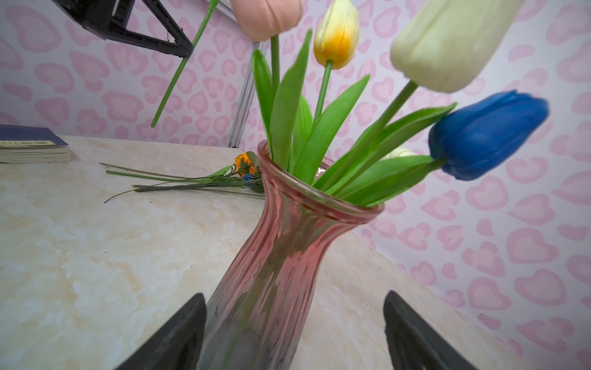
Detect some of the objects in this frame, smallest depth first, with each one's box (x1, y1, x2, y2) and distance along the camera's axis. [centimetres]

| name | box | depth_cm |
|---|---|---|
| yellow tulip | [391, 0, 524, 93] | 7.0 |
| blue tulip | [429, 90, 549, 181] | 9.4 |
| yellow tulip | [314, 0, 360, 69] | 15.3 |
| pink glass vase | [197, 141, 384, 370] | 15.8 |

